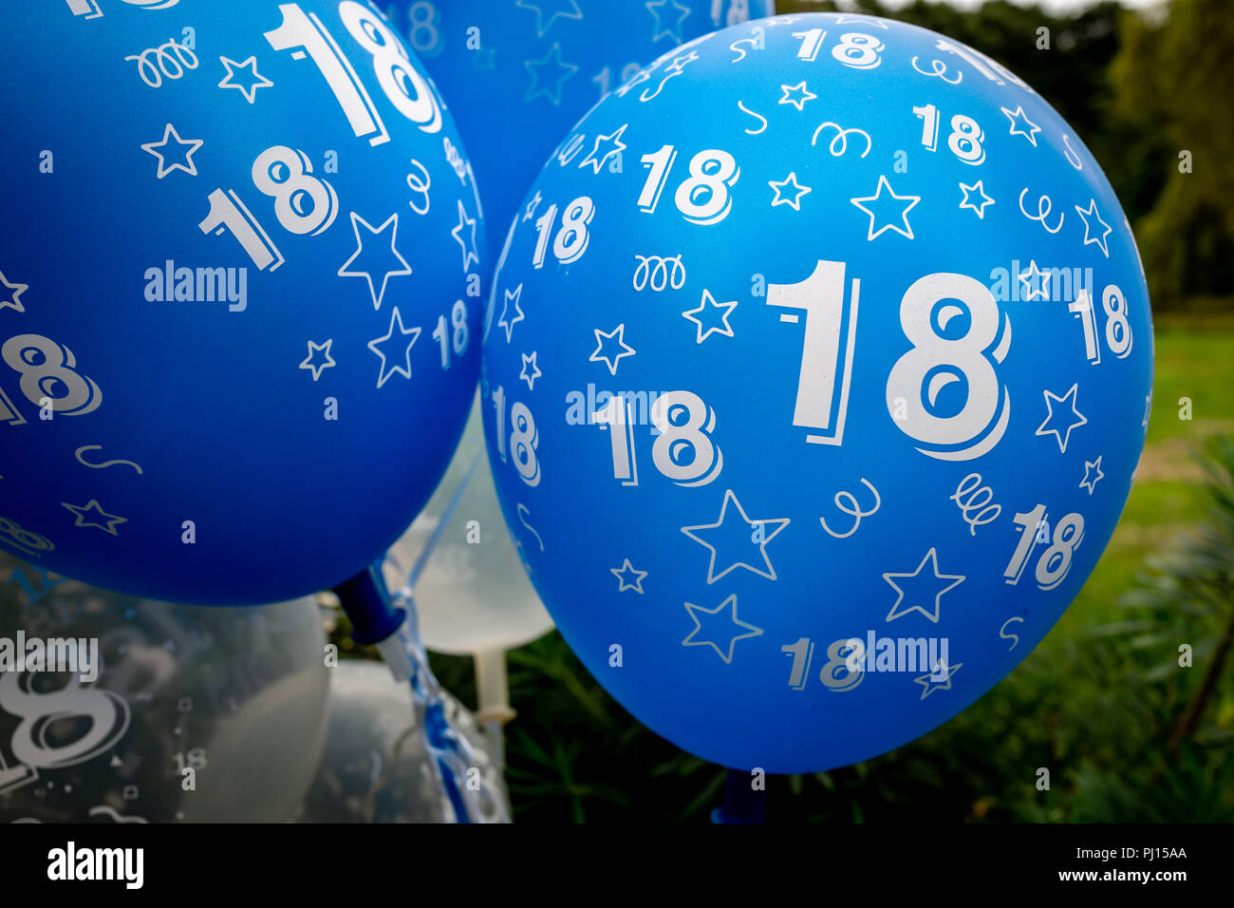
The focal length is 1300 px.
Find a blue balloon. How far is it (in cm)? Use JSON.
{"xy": [813, 385], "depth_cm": 44.6}
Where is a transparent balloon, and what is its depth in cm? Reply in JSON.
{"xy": [468, 562], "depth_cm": 70.1}
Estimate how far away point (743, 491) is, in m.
0.46
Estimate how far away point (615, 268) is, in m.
0.47
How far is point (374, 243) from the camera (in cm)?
48.3
